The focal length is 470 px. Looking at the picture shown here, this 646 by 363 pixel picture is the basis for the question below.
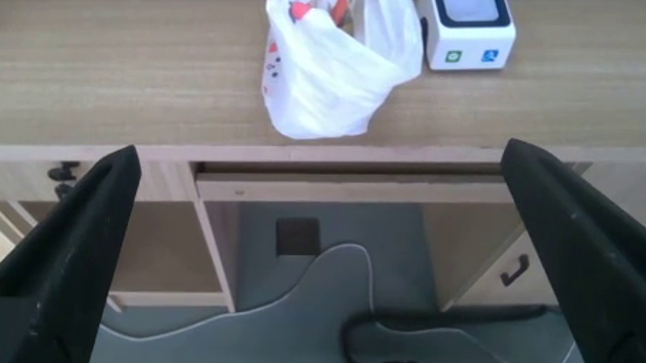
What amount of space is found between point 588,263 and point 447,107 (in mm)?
421

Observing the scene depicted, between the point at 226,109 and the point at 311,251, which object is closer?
the point at 226,109

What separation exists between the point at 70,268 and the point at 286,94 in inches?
13.00

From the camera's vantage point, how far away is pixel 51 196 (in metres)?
0.52

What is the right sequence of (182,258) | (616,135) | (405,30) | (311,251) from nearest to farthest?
(405,30), (616,135), (182,258), (311,251)

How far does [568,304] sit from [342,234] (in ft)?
3.29

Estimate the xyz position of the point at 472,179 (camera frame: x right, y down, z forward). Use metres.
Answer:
(0.170, -0.002, 0.560)

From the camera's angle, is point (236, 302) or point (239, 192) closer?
point (239, 192)

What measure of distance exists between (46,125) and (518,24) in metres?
0.55

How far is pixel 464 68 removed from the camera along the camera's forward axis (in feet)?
1.73

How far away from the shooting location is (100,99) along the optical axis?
463mm

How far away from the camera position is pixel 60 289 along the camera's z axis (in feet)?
0.26

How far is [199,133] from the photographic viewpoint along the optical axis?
17.74 inches

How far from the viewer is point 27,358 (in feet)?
0.23

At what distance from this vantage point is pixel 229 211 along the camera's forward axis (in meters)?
0.85

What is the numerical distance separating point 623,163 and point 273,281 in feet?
2.29

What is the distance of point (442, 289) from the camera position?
3.322 ft

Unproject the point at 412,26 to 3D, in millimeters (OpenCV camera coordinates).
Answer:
(82, -145, 445)

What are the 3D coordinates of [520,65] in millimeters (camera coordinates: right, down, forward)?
(219, -130, 546)

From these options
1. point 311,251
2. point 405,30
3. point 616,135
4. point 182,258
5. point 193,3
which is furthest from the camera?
point 311,251

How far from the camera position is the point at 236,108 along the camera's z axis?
474 mm

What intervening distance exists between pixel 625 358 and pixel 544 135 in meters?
0.44
